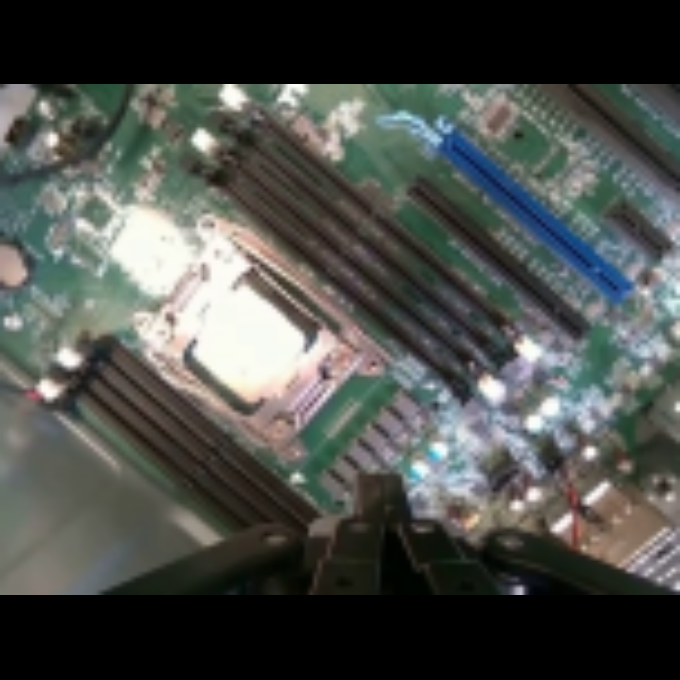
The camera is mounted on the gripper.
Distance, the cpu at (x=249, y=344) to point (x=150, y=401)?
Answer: Around 60 mm
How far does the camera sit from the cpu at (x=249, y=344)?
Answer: Around 225 mm
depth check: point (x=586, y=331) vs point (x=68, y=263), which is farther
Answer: Point (x=68, y=263)
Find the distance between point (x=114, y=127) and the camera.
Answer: Around 210 mm
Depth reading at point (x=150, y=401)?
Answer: Around 242 mm
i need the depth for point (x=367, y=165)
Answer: Around 208 mm
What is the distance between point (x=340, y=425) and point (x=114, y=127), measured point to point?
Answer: Around 159 mm
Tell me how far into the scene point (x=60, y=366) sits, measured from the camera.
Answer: Around 232 mm
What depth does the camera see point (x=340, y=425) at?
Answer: Around 232 mm
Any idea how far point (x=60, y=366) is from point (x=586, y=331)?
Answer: Around 227 mm
